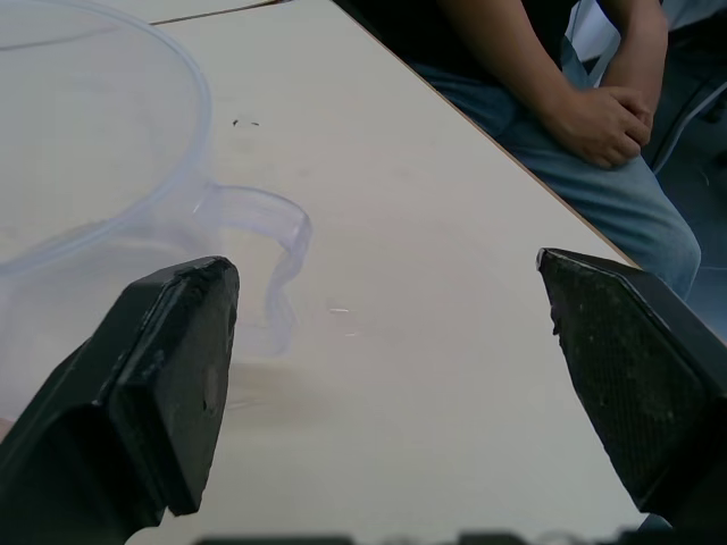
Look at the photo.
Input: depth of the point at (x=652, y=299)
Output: 2.7in
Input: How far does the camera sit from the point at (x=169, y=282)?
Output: 2.9in
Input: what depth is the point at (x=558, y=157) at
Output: 26.2in
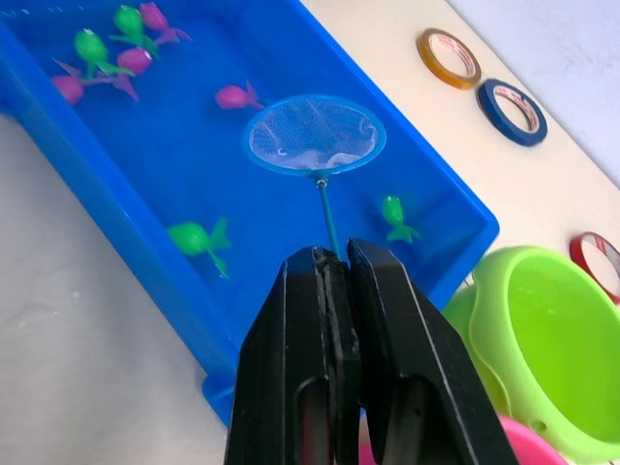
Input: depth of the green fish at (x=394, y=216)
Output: 11.3in
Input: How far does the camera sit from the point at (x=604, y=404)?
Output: 8.6in
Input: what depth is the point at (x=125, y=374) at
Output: 7.7in
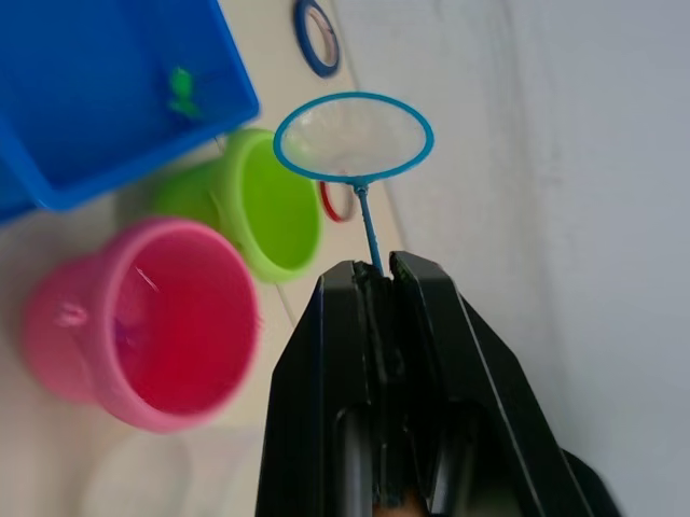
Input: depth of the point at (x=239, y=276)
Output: 9.9in
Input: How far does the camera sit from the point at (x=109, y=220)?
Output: 10.4in
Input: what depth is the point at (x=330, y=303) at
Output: 2.7in
